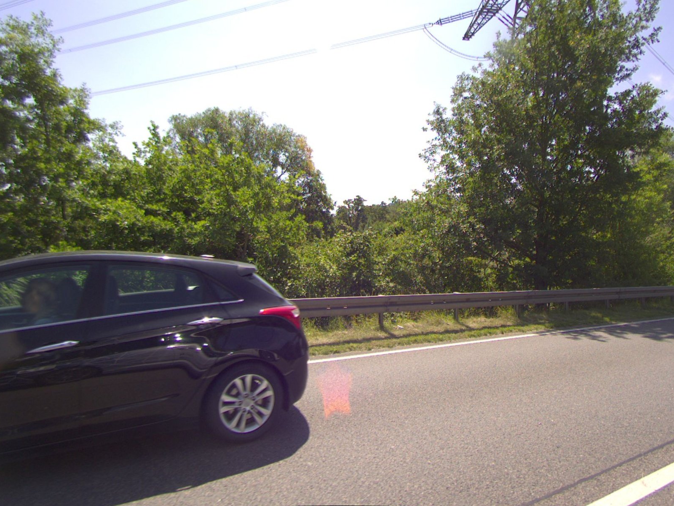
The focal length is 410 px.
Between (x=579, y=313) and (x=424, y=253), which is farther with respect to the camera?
(x=424, y=253)

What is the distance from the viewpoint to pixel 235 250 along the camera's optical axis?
12.1m

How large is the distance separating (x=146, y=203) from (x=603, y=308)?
12414mm

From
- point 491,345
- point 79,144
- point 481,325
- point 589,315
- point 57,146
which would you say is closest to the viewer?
point 491,345

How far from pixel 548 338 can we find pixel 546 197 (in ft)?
25.1

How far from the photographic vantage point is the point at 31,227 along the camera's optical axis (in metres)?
10.7

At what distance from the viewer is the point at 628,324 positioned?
932 centimetres

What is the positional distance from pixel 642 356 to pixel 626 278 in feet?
33.6

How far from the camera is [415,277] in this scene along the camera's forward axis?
13.1 metres

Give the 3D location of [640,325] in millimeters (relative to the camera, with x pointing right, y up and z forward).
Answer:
(6871, -1577, 9247)

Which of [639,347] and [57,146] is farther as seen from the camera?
[57,146]

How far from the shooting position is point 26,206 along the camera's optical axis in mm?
10376

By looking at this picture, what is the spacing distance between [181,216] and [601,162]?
41.9ft

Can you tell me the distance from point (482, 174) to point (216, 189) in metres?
8.65

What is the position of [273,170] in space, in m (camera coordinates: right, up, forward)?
(-1.55, 1.94, 10.22)

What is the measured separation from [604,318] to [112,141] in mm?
13431

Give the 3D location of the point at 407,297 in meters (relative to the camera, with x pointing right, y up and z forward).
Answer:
(1.36, -0.81, 7.91)

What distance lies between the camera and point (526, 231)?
1208 centimetres

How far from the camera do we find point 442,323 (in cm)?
833

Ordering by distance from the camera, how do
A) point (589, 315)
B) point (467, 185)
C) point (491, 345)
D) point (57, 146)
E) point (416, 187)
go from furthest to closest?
1. point (416, 187)
2. point (467, 185)
3. point (57, 146)
4. point (589, 315)
5. point (491, 345)

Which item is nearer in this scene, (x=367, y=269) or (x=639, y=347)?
(x=639, y=347)

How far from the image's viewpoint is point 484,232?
40.1 ft

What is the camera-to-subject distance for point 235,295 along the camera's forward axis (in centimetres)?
351
